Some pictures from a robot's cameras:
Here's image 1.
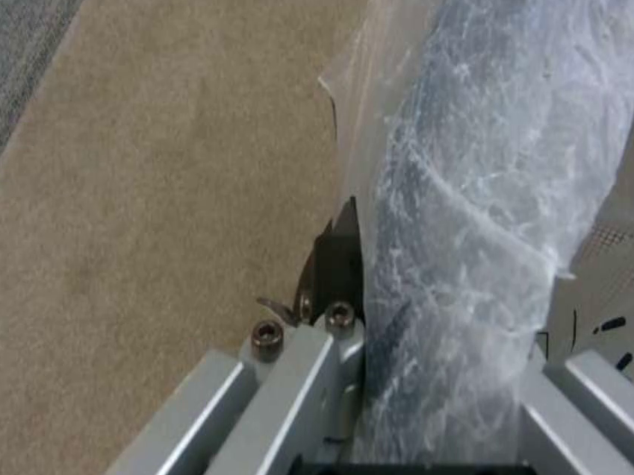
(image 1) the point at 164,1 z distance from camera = 19 inches.
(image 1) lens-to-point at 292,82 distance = 18 inches.
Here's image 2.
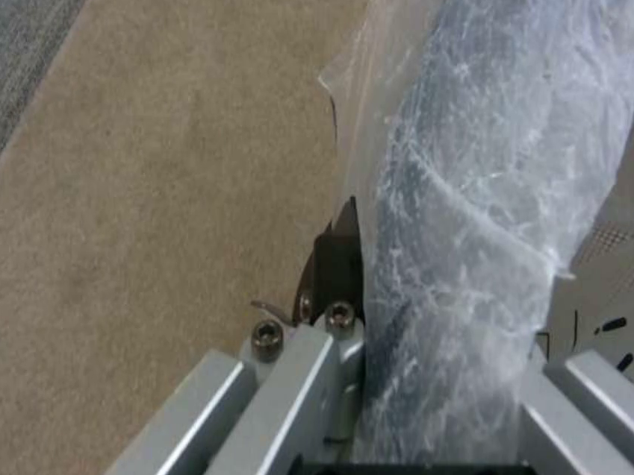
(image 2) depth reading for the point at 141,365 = 15 inches.
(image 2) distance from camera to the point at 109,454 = 14 inches.
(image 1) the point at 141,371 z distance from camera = 14 inches.
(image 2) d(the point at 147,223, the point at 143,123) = 4 inches.
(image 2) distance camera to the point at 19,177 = 16 inches.
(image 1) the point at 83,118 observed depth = 17 inches.
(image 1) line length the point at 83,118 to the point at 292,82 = 10 inches.
